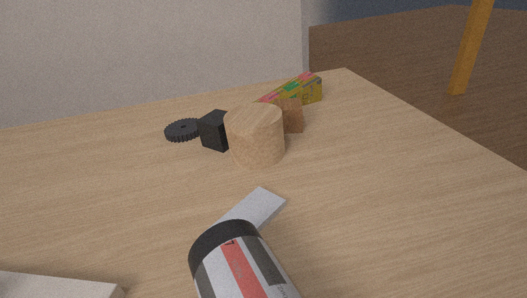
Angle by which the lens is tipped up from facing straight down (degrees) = 57
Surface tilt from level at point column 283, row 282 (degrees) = 44
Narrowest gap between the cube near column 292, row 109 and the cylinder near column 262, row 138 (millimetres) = 13
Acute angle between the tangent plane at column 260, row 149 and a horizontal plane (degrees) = 90
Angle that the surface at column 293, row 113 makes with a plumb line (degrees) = 0
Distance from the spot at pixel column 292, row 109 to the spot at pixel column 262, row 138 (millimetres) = 74
